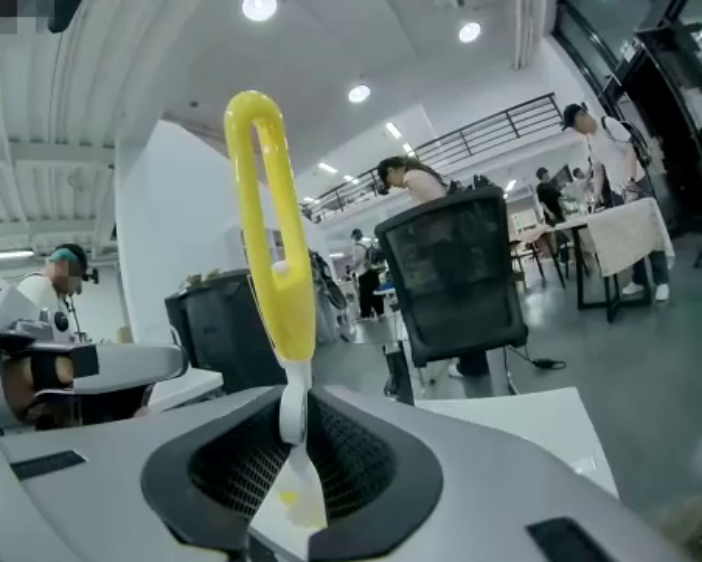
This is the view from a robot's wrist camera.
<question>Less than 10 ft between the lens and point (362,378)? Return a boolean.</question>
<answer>True</answer>
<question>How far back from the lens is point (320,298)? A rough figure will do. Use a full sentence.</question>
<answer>The depth at point (320,298) is 10 ft.</answer>
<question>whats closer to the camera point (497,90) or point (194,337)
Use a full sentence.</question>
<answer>Of point (497,90) and point (194,337), nearest the camera position is point (194,337).</answer>
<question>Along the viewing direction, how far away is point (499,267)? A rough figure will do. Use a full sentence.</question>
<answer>Point (499,267) appears at a camera distance of 3 ft.</answer>
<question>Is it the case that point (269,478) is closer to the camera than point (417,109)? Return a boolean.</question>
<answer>True</answer>
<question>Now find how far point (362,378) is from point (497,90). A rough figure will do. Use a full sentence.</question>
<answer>From point (497,90) to point (362,378) it is 22 ft.</answer>
